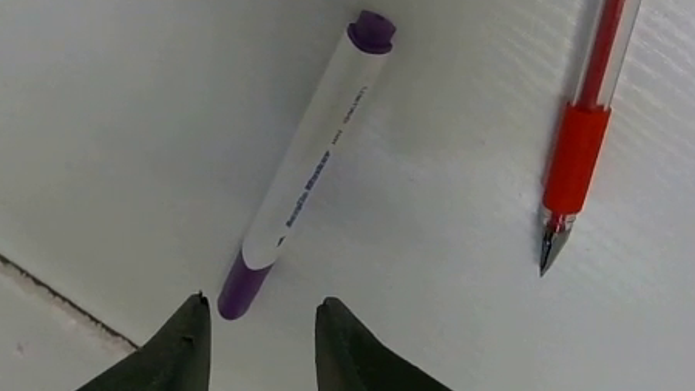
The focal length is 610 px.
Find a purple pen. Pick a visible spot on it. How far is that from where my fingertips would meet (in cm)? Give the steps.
Where the fingertips would meet: pixel (262, 307), depth: about 14.9 cm
Purple pen: pixel (305, 161), depth: about 18.9 cm
Ahead = object depth - fingertip depth = 18.9 - 14.9 = 4.0 cm
Right of the fingertips: about 1.2 cm
Down from the fingertips: about -3.9 cm
Straight-line distance = sqrt(ahead^2 + right^2 + down^2) = sqrt(4.0^2 + 1.2^2 + (-3.9)^2) = 5.7 cm
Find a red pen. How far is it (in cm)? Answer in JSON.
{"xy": [604, 73], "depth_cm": 14.5}
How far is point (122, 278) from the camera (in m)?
0.248
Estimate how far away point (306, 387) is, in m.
0.248
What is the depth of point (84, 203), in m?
0.232
